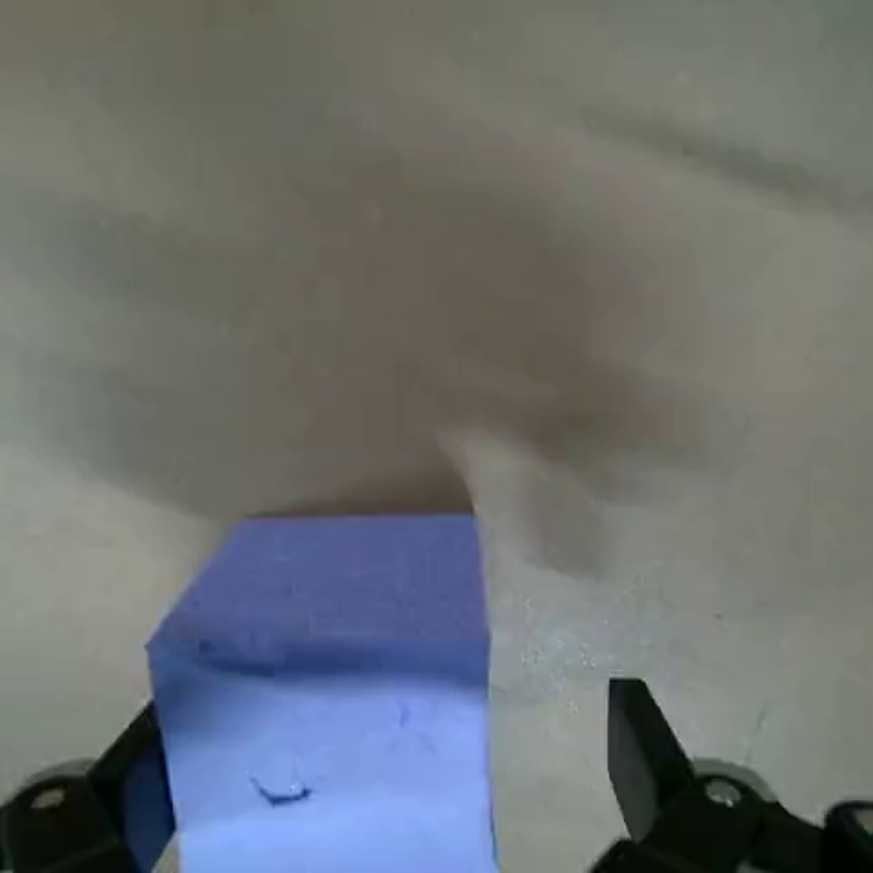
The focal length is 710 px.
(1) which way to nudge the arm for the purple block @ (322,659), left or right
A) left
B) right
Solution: A
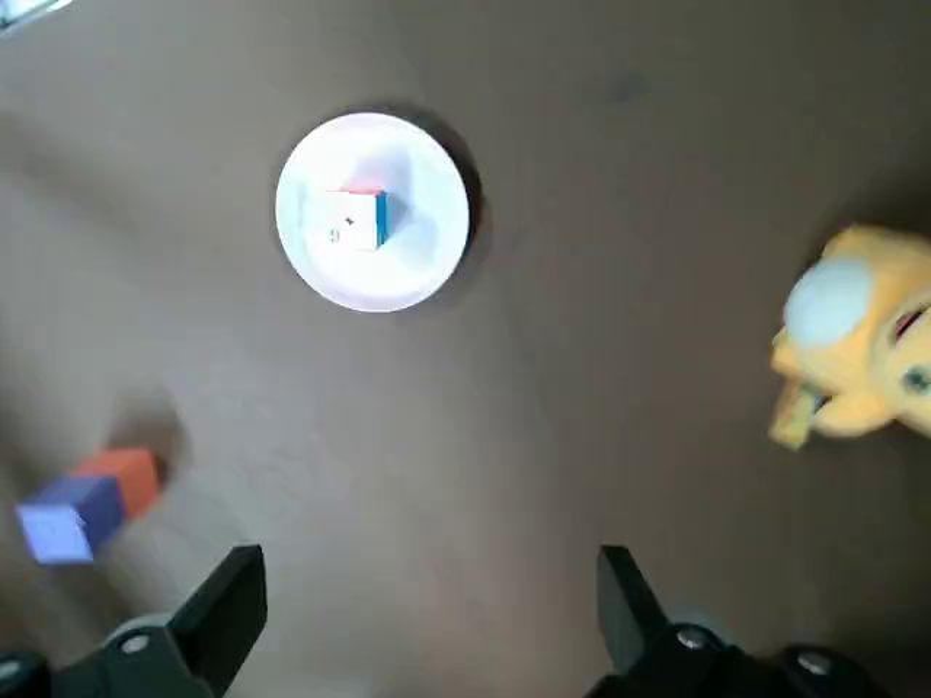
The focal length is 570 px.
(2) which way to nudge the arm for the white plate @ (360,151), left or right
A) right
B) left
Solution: B
